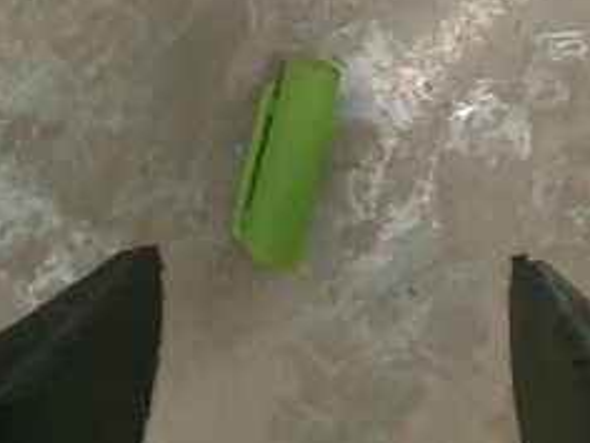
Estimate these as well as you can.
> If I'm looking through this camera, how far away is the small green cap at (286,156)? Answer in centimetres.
approximately 19.1 centimetres
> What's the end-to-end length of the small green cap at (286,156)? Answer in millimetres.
approximately 43 millimetres
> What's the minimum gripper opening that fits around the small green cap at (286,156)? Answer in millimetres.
approximately 15 millimetres
